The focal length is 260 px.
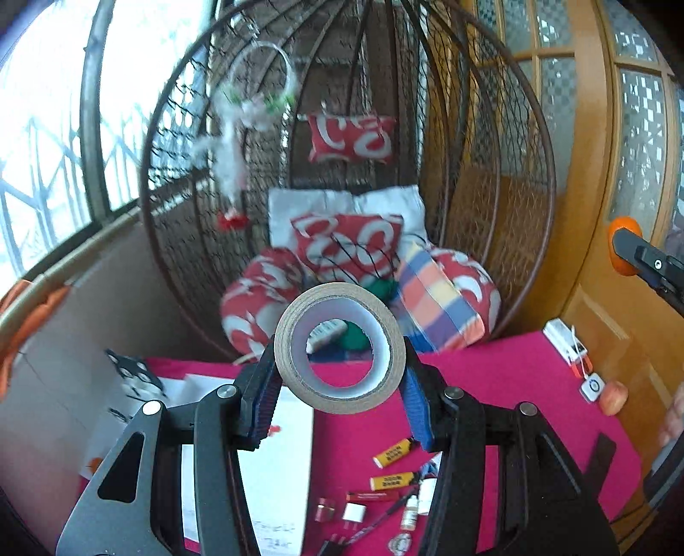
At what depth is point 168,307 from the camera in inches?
27.13

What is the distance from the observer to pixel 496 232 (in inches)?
27.15

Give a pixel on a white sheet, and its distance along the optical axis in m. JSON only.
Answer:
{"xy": [278, 462], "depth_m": 0.344}

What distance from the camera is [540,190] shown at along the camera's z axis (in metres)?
0.507

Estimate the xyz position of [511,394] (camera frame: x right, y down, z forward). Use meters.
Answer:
(0.370, 0.244, 0.437)

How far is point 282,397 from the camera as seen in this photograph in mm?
447

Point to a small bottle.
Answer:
(409,516)

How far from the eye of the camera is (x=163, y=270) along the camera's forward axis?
43.7 cm

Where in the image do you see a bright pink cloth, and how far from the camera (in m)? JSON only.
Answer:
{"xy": [492, 377], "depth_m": 0.483}

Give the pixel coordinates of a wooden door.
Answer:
(594,212)

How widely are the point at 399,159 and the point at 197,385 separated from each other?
36.90 inches

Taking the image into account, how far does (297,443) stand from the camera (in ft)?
1.241

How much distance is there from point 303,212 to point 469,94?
2.489ft

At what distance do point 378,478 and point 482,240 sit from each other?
71.6cm

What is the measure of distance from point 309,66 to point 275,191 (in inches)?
17.75

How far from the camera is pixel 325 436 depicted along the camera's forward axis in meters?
0.393

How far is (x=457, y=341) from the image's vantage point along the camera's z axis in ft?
1.832

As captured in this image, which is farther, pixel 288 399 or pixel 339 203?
pixel 339 203

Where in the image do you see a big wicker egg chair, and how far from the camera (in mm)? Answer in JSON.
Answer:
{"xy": [492, 171], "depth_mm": 679}

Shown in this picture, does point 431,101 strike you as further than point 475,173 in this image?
Yes

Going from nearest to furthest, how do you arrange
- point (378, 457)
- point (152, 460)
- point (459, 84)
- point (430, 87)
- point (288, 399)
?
point (152, 460), point (378, 457), point (288, 399), point (459, 84), point (430, 87)

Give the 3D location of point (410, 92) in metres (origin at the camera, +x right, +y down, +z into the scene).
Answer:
(0.349, -0.911, 1.003)
